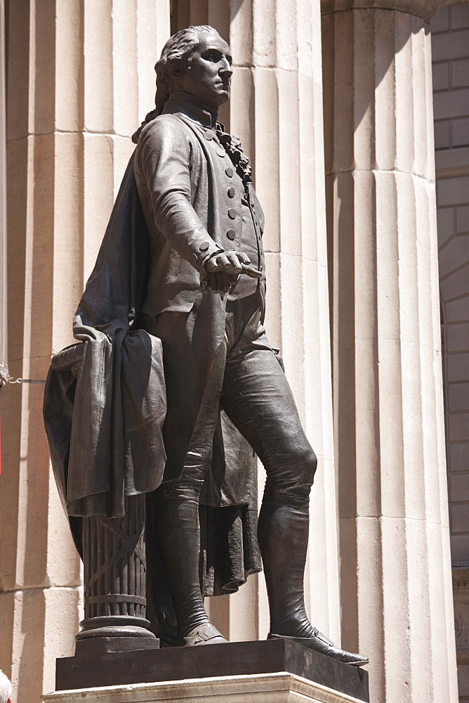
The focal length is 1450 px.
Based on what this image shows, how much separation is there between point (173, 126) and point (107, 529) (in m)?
2.12

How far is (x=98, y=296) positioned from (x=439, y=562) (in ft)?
30.5

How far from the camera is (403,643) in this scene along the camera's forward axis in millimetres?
15133

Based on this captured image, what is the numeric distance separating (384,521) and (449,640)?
1494 millimetres

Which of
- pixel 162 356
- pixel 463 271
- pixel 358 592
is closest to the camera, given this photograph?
pixel 162 356

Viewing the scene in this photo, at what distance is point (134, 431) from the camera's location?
276 inches

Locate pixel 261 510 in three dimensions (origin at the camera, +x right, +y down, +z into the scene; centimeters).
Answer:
(14, 80, 730)

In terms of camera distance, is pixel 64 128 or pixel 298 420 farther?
pixel 64 128

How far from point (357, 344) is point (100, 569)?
9.81 metres

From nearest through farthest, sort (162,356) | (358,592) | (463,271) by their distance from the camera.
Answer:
(162,356), (358,592), (463,271)

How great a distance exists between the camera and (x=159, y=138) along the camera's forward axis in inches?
292

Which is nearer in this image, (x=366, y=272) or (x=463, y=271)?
(x=366, y=272)

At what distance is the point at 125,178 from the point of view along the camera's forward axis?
7.70 m

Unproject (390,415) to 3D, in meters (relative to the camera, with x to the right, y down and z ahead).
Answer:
(1.74, 0.71, 16.09)

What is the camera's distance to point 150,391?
276 inches

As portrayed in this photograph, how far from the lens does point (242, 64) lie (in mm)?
13766

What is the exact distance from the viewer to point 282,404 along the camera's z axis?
730 centimetres

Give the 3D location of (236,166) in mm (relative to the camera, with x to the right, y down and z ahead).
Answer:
(13, -1000, 7852)

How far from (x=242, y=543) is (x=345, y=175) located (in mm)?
10268

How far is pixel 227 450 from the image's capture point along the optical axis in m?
7.48

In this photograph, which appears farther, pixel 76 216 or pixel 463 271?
pixel 463 271

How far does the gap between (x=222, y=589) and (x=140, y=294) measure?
1.58 metres

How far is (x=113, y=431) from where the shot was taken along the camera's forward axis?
6.97 metres
